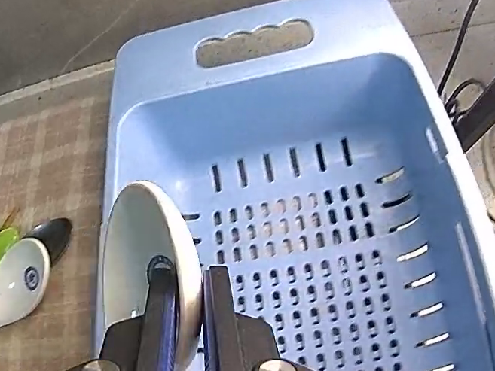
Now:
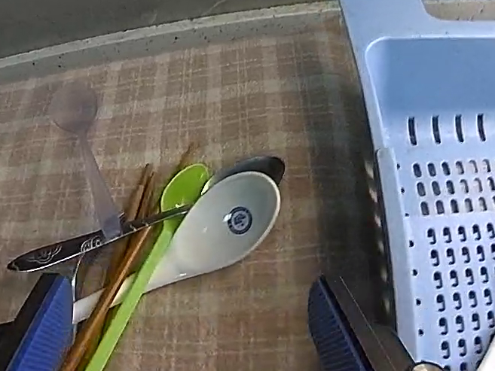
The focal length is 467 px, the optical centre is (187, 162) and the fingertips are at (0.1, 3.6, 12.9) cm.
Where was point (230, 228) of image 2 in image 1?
[26, 285]
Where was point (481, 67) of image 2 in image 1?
[268, 103]
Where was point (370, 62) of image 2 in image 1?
[125, 130]
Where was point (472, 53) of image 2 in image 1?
[249, 94]
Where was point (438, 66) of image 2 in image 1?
[213, 114]
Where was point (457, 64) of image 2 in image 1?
[235, 108]
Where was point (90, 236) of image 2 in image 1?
out of view
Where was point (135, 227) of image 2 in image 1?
out of view
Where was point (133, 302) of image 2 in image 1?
out of view
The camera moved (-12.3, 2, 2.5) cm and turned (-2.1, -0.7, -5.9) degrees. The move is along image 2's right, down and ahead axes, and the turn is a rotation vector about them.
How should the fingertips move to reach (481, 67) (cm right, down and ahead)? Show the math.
Same point in image 1: (268, 103)
Lens distortion: too large to triangulate
Depth by eye: about 23.8 cm
Right of the camera: about 17.9 cm
Down from the camera: about -5.8 cm
Offset = (right, down, depth) - fingertips = (17.9, -5.8, 23.8) - (0.1, 3.6, 12.9) = (17.8, -9.4, 10.9) cm
Between the fingers? no
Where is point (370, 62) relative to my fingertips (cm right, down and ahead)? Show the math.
Same point in image 1: (125, 130)
Lens distortion: large, but it mostly cancels out here
With the camera's turn undone = (125, 130) rotated by (2.1, 0.7, 5.9) degrees = (135, 107)
Parallax in x = 135 - 370 = -235 px
Pixels from centre = 135 - 187 = -52 px
Depth = (focal length * move right - pixels from centre * move ahead) / parallax = (467 * (-12.3) - (-52) * 2.5) / (-235) = (-5744.1 - (-130)) / (-235) = -5614.1 / (-235) = 23.9 cm
Right of the camera: about 10.1 cm
Down from the camera: about -5.5 cm
Offset = (right, down, depth) - fingertips = (10.1, -5.5, 23.9) - (0.1, 3.6, 12.9) = (10.0, -9.1, 11.0) cm
Between the fingers? no
